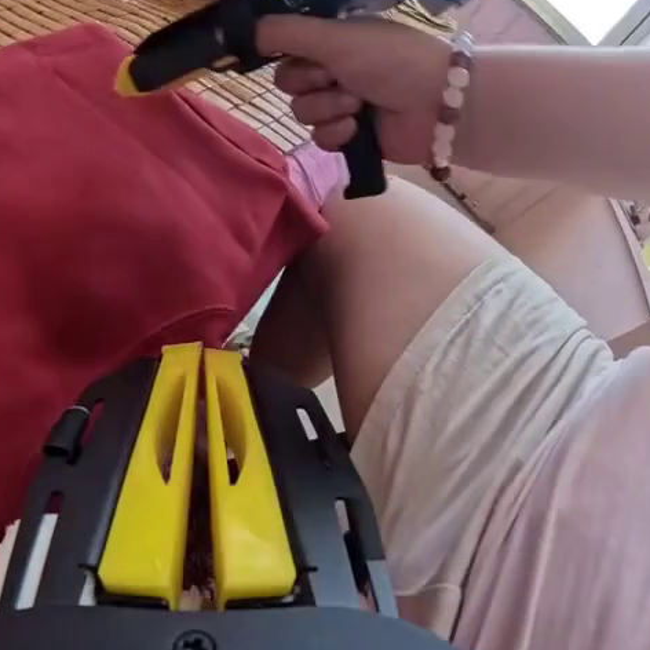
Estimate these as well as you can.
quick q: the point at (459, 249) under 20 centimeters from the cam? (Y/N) N
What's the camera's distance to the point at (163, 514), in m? 0.064 meters
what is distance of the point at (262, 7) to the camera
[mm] 152 millimeters
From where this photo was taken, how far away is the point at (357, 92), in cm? 18.3 centimeters
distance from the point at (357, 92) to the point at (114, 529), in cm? 20.9 centimeters
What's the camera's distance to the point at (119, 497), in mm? 64 millimeters
